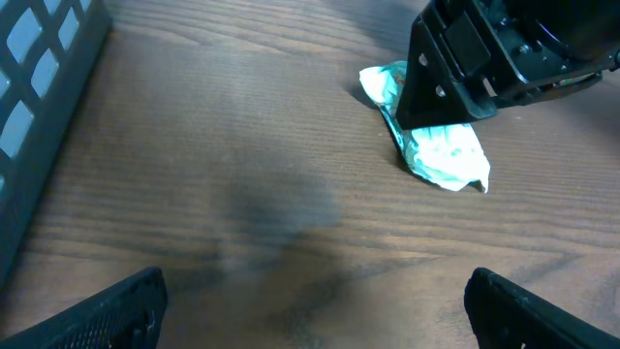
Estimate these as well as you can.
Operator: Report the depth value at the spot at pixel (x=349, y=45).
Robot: 29 cm
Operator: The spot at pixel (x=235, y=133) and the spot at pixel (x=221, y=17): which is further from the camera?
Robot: The spot at pixel (x=221, y=17)
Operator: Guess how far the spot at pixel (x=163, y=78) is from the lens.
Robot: 23 cm
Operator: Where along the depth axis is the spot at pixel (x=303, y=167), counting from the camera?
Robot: 22 cm
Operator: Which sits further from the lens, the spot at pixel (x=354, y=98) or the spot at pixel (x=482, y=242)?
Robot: The spot at pixel (x=354, y=98)
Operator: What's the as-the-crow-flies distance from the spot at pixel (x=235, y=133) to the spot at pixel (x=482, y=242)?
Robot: 19 cm
